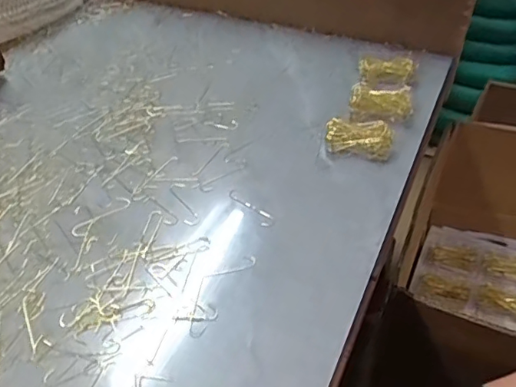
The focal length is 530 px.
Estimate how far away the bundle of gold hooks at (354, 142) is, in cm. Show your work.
Edges: (325, 133), (393, 141)
True size ≈ 7.4 cm
Size in pixels = √((393 − 325)² + (141 − 133)²) = 68 px
Distance = focal length × true size ÷ size in pixels = 530 × 7.4 ÷ 68 = 57.7 cm
